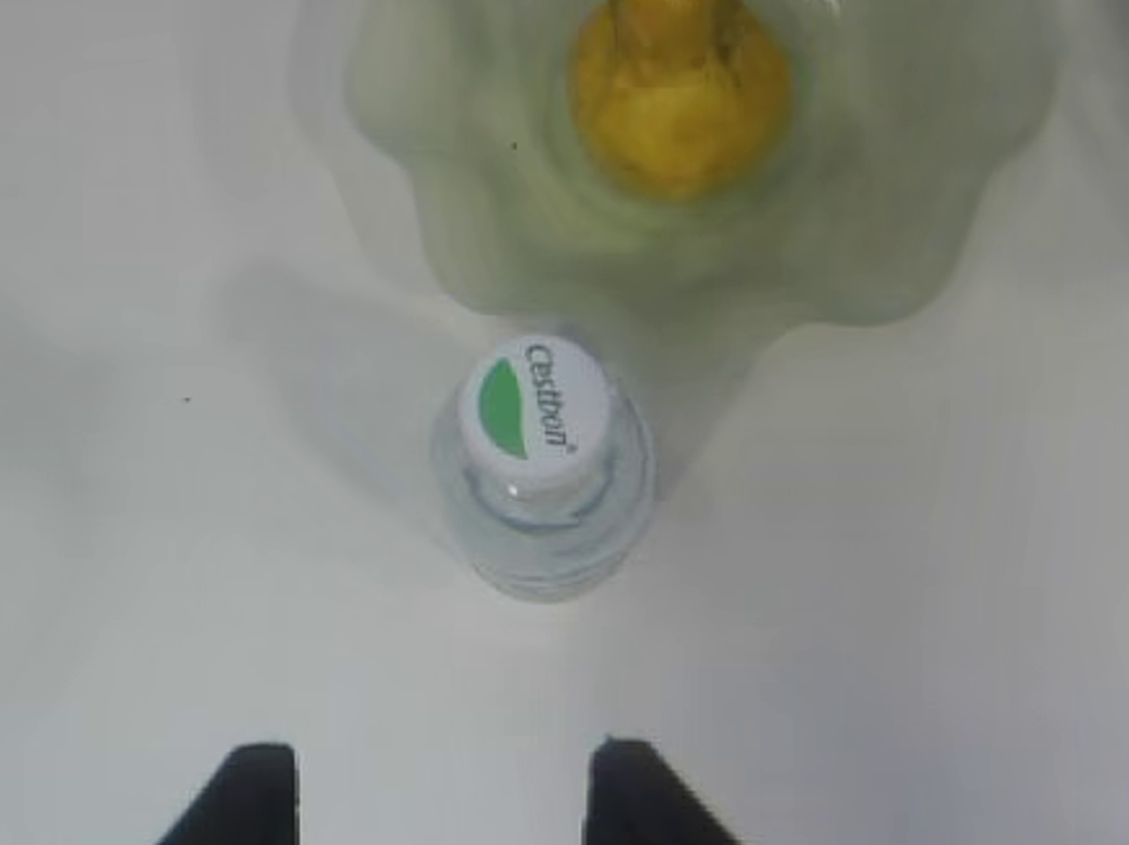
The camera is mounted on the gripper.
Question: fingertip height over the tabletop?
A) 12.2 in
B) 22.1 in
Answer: A

